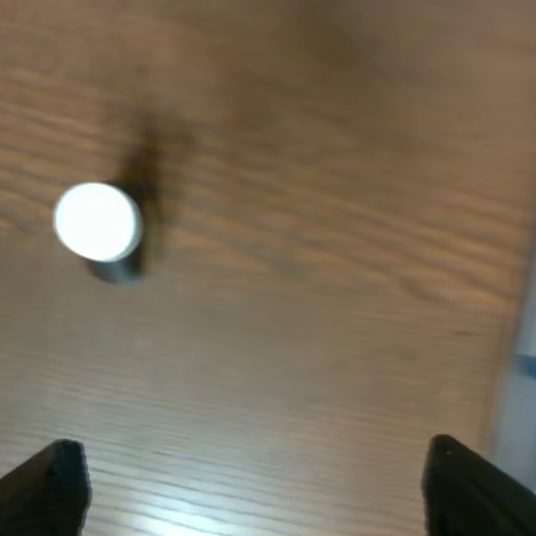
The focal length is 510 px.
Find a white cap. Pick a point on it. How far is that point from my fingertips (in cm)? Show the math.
Where the fingertips would meet: at (236, 464), depth ≈ 9.5 cm
White cap: at (99, 218), depth ≈ 19.6 cm
Ahead = object depth − fingertip depth = 19.6 − 9.5 = 10.1 cm
Right of the fingertips ≈ -5.4 cm
Down from the fingertips ≈ -5.9 cm
Distance = √(ahead² + right² + down²) = √(10.1² + (-5.4)² + (-5.9)²) = 12.9 cm
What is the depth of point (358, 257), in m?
0.321
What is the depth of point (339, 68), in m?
0.318
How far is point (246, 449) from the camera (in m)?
0.318
